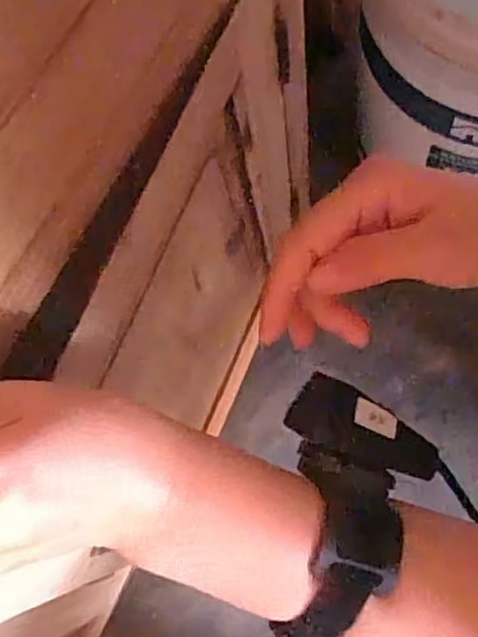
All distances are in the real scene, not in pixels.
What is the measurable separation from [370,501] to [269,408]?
20.51 inches

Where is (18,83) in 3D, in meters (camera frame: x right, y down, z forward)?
(-0.066, -0.073, 0.214)

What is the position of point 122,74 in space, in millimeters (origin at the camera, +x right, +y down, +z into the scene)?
(-43, -95, 262)

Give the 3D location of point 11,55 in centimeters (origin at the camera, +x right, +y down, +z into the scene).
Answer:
(-6.6, -7.9, 20.7)

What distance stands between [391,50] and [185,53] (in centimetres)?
32.1

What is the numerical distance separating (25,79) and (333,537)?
0.645 ft

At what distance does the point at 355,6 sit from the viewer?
1.755ft

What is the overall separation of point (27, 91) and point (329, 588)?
207 millimetres

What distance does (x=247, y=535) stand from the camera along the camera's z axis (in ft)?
0.806

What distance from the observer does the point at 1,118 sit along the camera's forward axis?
0.214 m

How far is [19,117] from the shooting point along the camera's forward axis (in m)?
0.221

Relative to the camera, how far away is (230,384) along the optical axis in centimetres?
63.0

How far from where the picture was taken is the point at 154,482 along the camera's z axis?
0.760 feet

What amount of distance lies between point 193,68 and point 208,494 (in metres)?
0.190

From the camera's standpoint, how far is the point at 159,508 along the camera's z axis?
232 mm

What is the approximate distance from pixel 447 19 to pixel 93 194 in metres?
0.327

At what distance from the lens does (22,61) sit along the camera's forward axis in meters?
0.211

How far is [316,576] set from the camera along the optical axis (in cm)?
24.7
